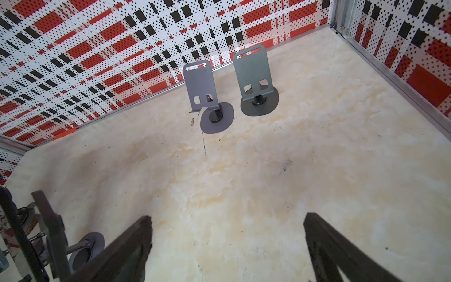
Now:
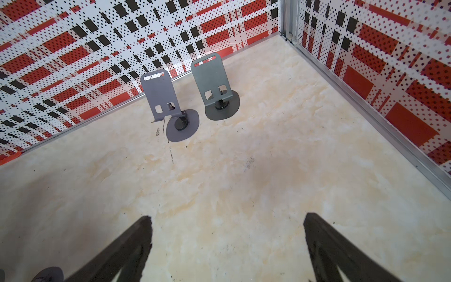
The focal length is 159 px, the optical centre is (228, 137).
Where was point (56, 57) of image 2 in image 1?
[109, 45]
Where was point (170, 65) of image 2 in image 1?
[207, 56]
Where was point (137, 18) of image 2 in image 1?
[181, 8]
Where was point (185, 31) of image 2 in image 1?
[226, 22]
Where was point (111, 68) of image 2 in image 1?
[154, 57]
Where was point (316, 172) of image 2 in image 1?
[366, 187]
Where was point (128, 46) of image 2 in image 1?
[171, 36]
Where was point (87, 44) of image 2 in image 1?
[135, 34]
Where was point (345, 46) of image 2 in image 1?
[418, 41]
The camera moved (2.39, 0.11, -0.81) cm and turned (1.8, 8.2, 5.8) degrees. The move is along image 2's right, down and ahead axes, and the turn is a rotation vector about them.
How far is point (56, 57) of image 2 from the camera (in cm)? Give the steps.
In image 1: (109, 45)
Lens distortion: small, but non-square pixels can throw off triangulation
Estimated depth ≈ 39.6 cm
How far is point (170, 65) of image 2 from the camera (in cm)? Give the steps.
In image 1: (207, 56)
Lens distortion: small, but non-square pixels can throw off triangulation
Estimated depth ≈ 49.4 cm
